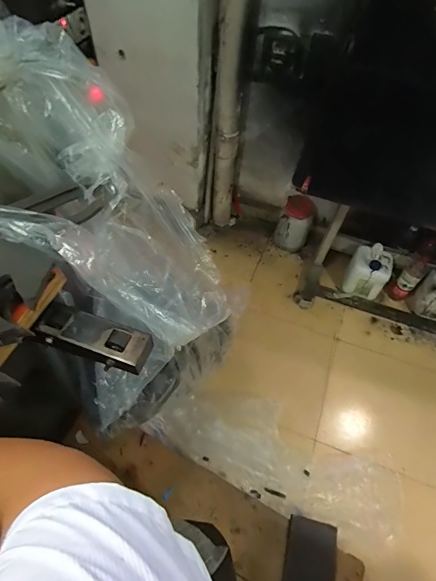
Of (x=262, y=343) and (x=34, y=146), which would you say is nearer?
(x=34, y=146)

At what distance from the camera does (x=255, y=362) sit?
166.5 cm

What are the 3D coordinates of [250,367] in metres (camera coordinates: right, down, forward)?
(0.149, 0.353, 1.644)

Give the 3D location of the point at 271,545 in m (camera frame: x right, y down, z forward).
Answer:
(0.172, 0.819, 1.157)

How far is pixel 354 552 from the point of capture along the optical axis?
1242 millimetres

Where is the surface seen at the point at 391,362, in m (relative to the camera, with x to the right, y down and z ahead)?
(0.811, 0.336, 1.685)

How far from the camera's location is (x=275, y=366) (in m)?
1.673

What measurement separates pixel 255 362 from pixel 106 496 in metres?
1.472

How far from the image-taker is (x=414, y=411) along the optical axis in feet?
5.063

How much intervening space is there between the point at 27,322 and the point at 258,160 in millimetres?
1535

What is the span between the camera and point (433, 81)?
1348 millimetres

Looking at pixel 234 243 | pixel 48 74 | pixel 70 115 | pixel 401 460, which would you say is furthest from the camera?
pixel 234 243

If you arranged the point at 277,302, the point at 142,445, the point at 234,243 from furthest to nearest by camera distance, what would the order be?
the point at 234,243, the point at 277,302, the point at 142,445

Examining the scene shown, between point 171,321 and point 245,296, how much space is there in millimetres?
987

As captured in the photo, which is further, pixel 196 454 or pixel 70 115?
pixel 196 454

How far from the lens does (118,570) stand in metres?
0.168

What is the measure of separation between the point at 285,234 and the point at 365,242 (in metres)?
0.418

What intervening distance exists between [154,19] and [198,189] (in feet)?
2.479

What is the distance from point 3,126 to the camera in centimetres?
57.3

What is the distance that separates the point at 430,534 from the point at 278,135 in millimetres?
1724

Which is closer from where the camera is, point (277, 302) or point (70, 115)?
point (70, 115)

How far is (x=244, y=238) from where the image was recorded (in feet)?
6.830

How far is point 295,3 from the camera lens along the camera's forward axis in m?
1.288
